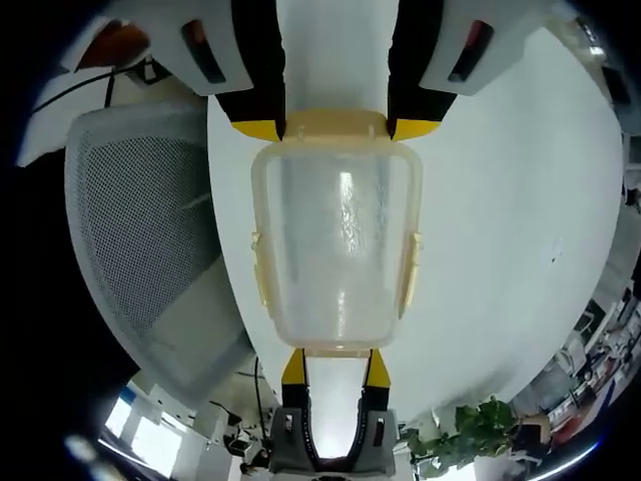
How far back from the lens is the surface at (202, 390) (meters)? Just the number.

0.234

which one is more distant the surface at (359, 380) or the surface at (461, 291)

surface at (359, 380)

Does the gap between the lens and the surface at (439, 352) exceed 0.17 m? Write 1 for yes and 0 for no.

1

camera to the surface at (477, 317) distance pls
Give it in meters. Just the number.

0.294

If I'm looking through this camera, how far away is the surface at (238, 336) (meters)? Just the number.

0.345

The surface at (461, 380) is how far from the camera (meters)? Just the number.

0.395

